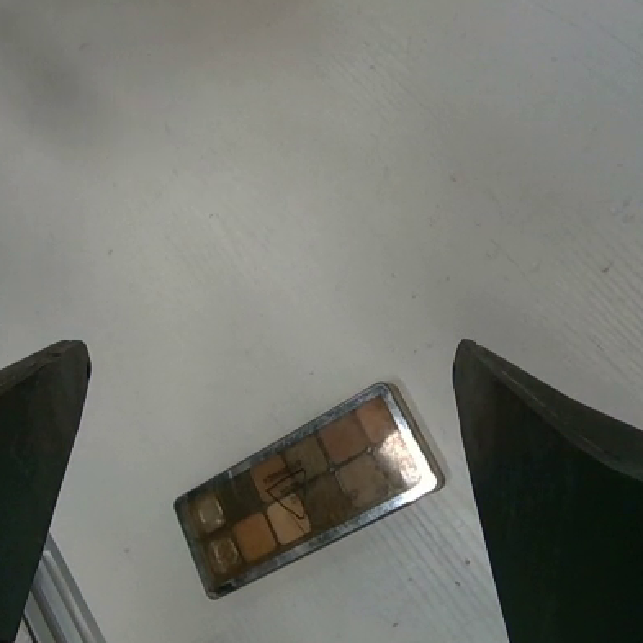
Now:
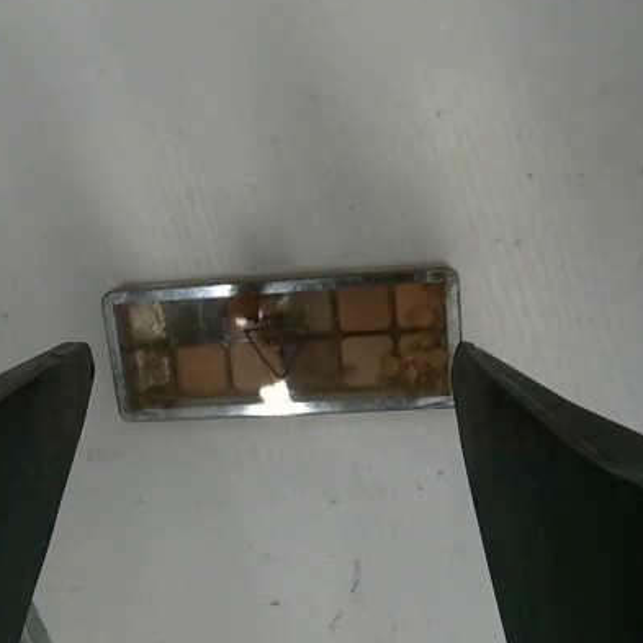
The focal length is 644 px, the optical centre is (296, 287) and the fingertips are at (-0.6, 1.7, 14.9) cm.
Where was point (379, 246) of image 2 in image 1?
[335, 391]
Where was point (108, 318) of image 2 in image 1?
[183, 519]
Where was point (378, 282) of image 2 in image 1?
[338, 413]
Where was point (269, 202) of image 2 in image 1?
[256, 393]
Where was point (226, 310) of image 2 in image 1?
[252, 479]
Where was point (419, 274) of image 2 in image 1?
[362, 395]
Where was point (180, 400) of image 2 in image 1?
[246, 568]
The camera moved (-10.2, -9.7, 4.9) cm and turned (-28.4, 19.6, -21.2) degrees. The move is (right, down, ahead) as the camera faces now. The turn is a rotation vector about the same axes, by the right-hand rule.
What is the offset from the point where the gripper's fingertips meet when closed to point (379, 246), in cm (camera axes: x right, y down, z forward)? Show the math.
In image 1: (335, 391)
Lens distortion: small
Without the rotation = (335, 391) rotated by (28.4, -19.6, 21.2) degrees = (126, 27)
Shift in x = 126 - 379 = -253 px
Pixels from centre = 126 - 296 = -170 px
Depth = (focal length · move right - pixels from centre · move ahead) / shift = (644 · (-10.2) - (-170) · 4.9) / (-253) = (-6568.8 - (-833)) / (-253) = -5735.8 / (-253) = 22.7 cm
Right of the camera = (x - centre x) · depth / focal length = (379 - 296) · 22.7 / 644 = 2.9 cm
Down from the camera = (y - centre y) · depth / focal length = (246 - 287) · 22.7 / 644 = -1.4 cm
Offset = (right, down, depth) - fingertips = (2.9, -1.4, 22.7) - (-0.6, 1.7, 14.9) = (3.5, -3.1, 7.8) cm
Would the fingertips close on that exact spot? no
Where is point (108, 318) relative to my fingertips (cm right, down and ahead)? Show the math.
In image 1: (183, 519)
Lens distortion: small
Without the rotation = (183, 519) rotated by (28.4, -19.6, 21.2) degrees = (-86, 95)
Shift in y = 95 - 318 = -223 px
Pixels from centre = 95 - 287 = -192 px
Depth = (focal length · move down - pixels from centre · move ahead) / shift = (644 · (-9.7) - (-192) · 4.9) / (-223) = (-6246.8 - (-940.8)) / (-223) = -5306 / (-223) = 23.8 cm
Right of the camera = (x - centre x) · depth / focal length = (108 - 296) · 23.8 / 644 = -6.9 cm
Down from the camera = (y - centre y) · depth / focal length = (318 - 287) · 23.8 / 644 = 1.1 cm
Offset = (right, down, depth) - fingertips = (-6.9, 1.1, 23.8) - (-0.6, 1.7, 14.9) = (-6.3, -0.6, 8.9) cm
Would the fingertips close on that exact spot? no
